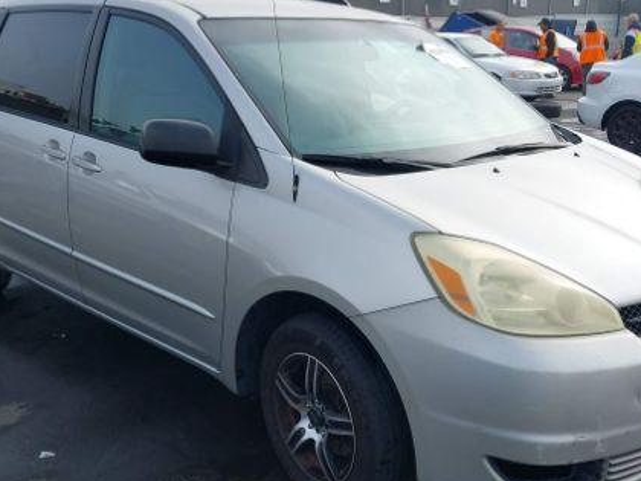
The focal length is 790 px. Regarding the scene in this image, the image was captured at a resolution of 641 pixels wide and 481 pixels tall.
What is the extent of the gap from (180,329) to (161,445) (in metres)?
0.49

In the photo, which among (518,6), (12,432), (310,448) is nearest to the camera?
(310,448)

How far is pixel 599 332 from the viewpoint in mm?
2293

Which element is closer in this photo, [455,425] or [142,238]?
[455,425]

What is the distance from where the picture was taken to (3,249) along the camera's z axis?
174 inches

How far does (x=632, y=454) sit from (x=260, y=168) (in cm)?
156

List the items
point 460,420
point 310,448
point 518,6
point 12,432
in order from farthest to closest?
1. point 518,6
2. point 12,432
3. point 310,448
4. point 460,420

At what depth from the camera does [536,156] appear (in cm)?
328

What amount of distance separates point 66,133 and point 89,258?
0.60 metres

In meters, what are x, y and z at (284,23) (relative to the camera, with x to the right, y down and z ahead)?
(-0.16, -0.95, 3.47)

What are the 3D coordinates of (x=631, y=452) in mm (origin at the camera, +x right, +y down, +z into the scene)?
(932, 637, 2348)

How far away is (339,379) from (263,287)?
17.1 inches

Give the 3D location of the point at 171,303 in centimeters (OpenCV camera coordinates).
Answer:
(-61, 26, 326)

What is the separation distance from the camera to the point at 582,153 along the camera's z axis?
3.48 m

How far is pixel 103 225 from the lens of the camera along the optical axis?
11.6 ft

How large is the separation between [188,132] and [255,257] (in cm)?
52

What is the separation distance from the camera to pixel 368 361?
2541 millimetres

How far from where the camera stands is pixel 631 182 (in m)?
3.21

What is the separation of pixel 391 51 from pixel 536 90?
13.8 m

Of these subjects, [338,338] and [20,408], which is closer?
[338,338]

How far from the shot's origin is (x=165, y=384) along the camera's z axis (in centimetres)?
383

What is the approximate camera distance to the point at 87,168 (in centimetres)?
356
